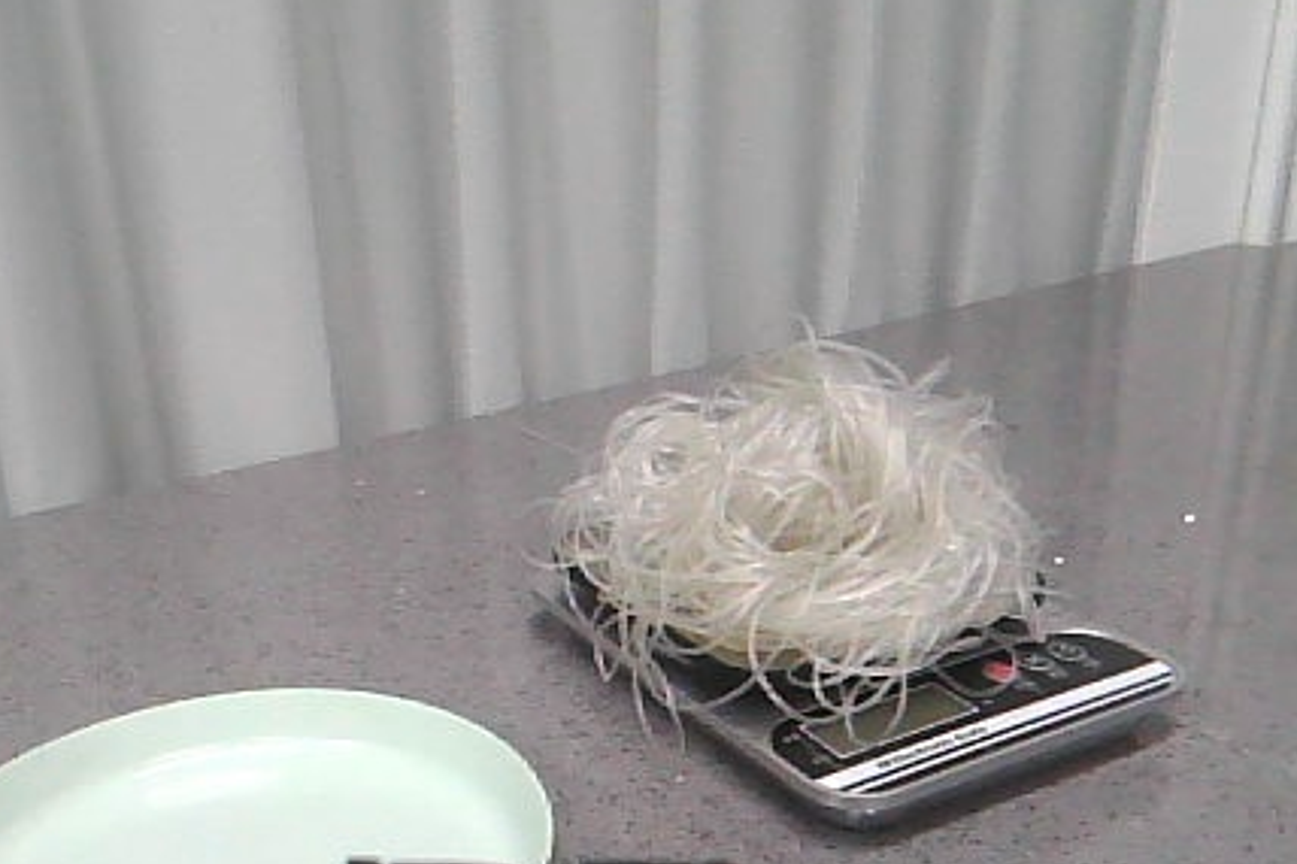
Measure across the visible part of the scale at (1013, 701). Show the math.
Actual span: about 14.5 cm
Opposite edges: (726, 748), (1175, 695)
Span in the image = sqrt((1175 - 726)^2 + (748 - 695)^2) = 452 px
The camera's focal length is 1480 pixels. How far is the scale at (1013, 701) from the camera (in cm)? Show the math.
Depth = focal length * actual span / span in the image = 1480 * 14.5 / 452 = 47.5 cm
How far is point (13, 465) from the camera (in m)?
0.747
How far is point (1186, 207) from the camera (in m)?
1.116
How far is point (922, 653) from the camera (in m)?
0.475
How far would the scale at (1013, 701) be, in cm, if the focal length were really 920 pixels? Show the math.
Depth = focal length * actual span / span in the image = 920 * 14.5 / 452 = 29.5 cm
